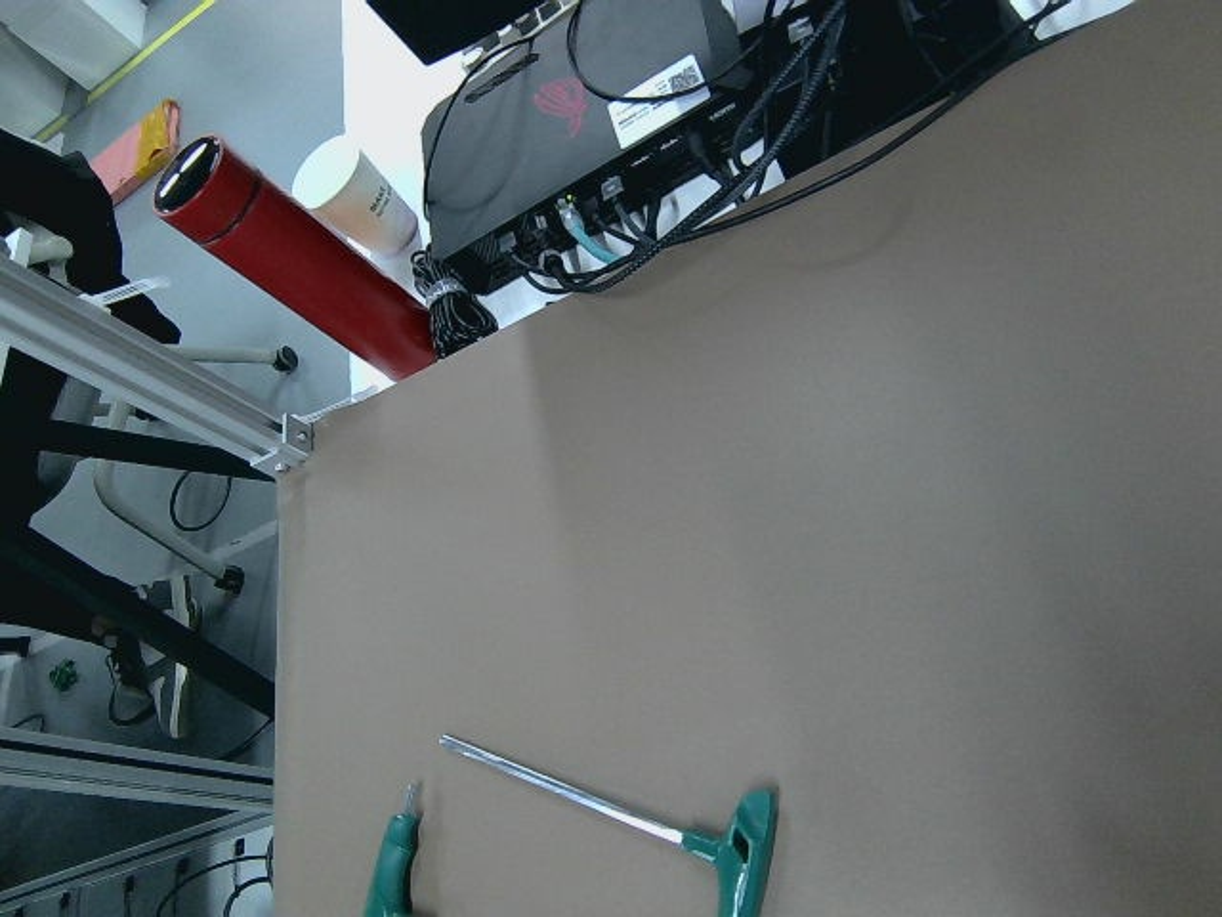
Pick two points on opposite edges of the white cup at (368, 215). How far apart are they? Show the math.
Real size ≈ 10.7 cm
Opposite edges: (309, 156), (401, 248)
Size in pixels = √((401 − 309)² + (248 − 156)²) = 130 px
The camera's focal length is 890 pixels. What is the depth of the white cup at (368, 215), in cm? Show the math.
Depth = focal length × real size / size in pixels = 890 × 10.7 / 130 = 73.3 cm
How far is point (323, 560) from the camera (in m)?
0.59
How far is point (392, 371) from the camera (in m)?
0.72
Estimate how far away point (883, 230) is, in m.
0.48
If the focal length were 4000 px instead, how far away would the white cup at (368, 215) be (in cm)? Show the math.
Depth = focal length × real size / size in pixels = 4000 × 10.7 / 130 = 329.2 cm
